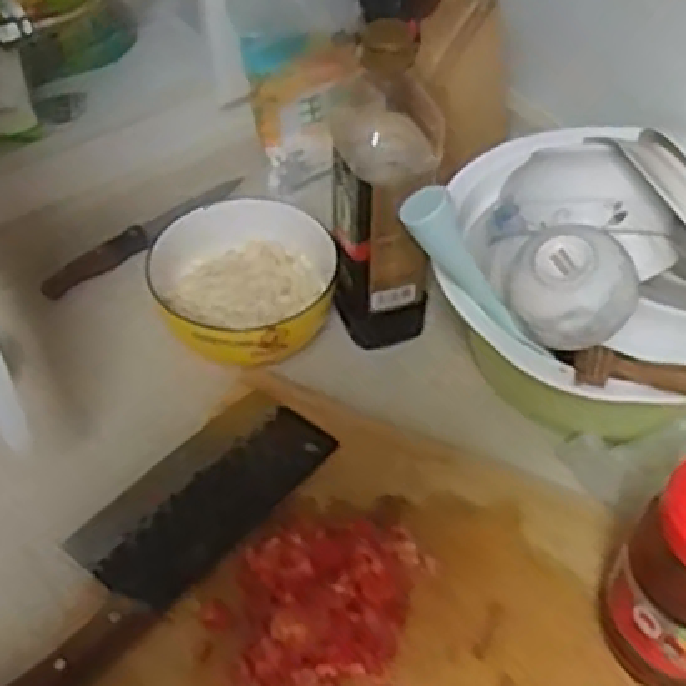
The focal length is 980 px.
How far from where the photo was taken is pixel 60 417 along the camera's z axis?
75.1 cm

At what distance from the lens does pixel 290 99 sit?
2.781 feet

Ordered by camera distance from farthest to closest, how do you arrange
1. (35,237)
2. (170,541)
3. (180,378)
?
(35,237)
(180,378)
(170,541)

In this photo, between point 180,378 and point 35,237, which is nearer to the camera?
point 180,378

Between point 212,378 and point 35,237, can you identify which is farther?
point 35,237

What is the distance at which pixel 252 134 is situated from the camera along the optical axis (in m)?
0.895

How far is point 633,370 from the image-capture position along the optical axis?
65.0 cm

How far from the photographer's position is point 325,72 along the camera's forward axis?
2.755 ft

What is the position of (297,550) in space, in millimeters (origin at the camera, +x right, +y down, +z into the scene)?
(-31, 135, 642)

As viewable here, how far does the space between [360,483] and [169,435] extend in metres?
0.151

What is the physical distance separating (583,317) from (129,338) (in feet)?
1.196

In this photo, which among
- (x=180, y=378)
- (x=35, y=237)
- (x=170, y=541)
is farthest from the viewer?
(x=35, y=237)

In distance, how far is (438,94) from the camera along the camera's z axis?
758 millimetres

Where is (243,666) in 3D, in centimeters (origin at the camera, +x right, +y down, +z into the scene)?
(-6.3, 20.2, 61.4)

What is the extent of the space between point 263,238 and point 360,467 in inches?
9.07

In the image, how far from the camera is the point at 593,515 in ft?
2.280

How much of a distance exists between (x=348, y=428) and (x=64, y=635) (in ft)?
0.806

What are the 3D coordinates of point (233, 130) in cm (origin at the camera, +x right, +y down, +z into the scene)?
(-10.0, -19.2, 88.8)

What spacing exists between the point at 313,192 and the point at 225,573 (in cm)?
40.9

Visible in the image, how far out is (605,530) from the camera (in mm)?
689

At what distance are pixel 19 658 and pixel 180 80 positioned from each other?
498 millimetres

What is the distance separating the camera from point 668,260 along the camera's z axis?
2.337ft
